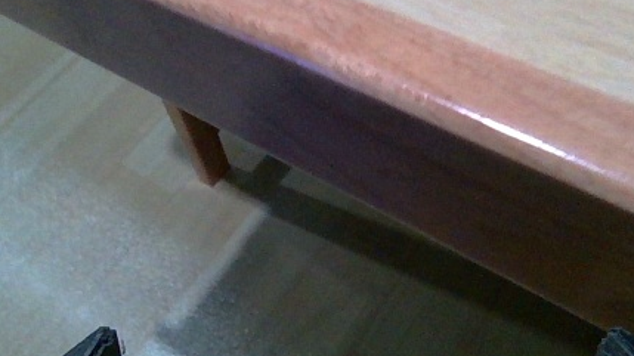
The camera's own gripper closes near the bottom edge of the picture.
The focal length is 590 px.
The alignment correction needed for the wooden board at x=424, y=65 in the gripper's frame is 1.5 cm right and 3.8 cm up.
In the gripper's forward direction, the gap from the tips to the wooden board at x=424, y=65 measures 3.8 cm.
